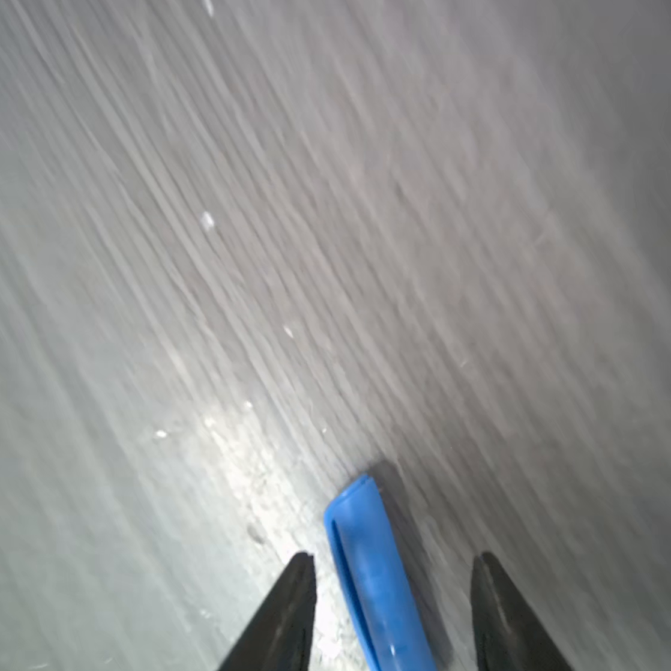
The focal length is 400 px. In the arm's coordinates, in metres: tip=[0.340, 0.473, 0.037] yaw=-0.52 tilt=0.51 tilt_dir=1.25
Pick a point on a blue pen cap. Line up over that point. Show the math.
Blue pen cap: pixel (371, 571)
Where the gripper would land: (394, 553)
Error right in the picture ≈ -0.006 m
Error up in the picture ≈ -0.004 m
Picture right, in the arm's axes = (cos(yaw), sin(yaw)) = (cos(-0.52), sin(-0.52)) = (0.868, -0.497)
Picture up, in the arm's axes = (-sin(yaw), cos(yaw)) = (0.497, 0.868)
Move = error right · picture right + error up · picture up = -0.006 · (0.868, -0.497) + (-0.004) · (0.497, 0.868) = (-0.007, 0.000) m
Target = tip + move = (0.340, 0.473) + (-0.007, 0.000) = (0.333, 0.473) m
Length of the move = √((-0.007)² + 0.000²) = 0.007 m
Lined up already (within 0.02 m)? 0.007 < 0.02, so yes
